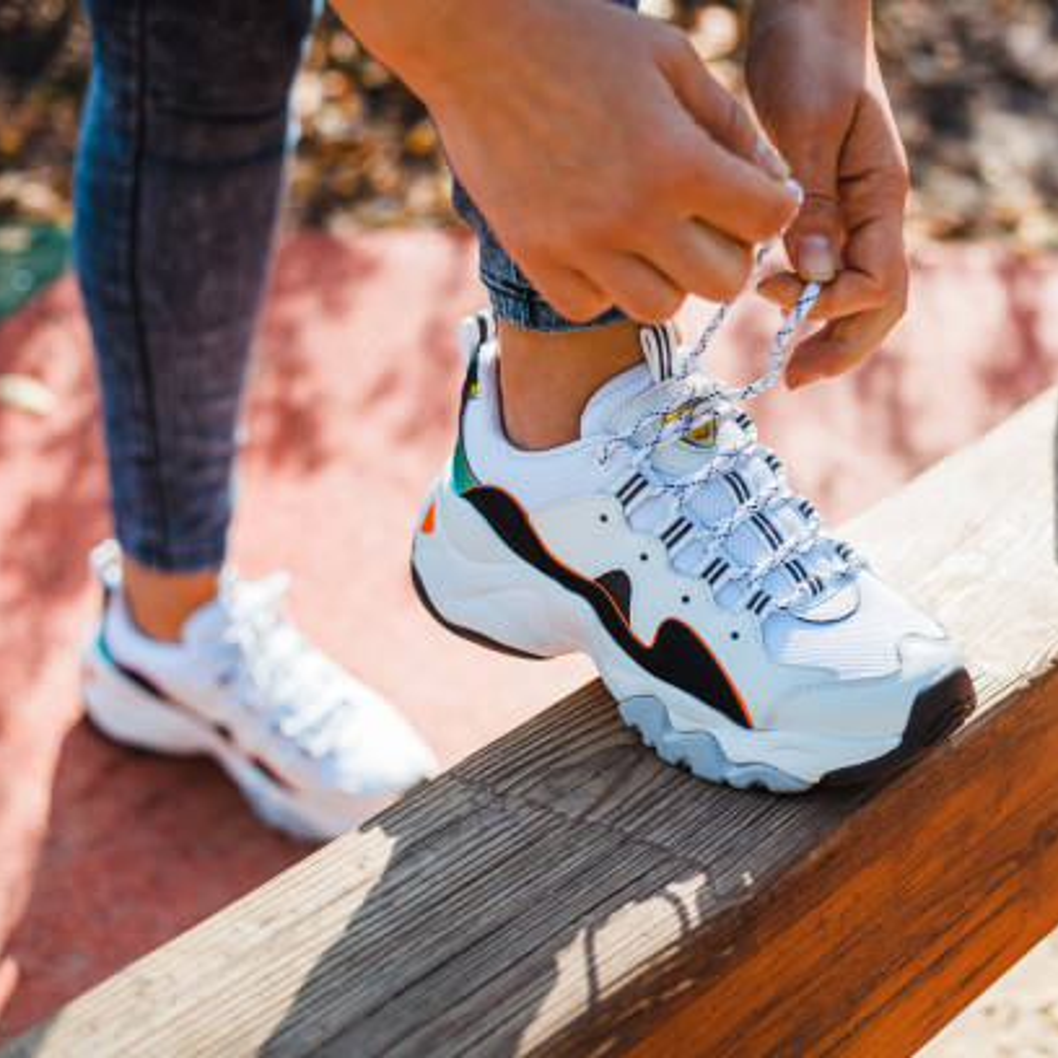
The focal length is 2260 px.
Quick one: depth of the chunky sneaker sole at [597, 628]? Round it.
approx. 103 centimeters

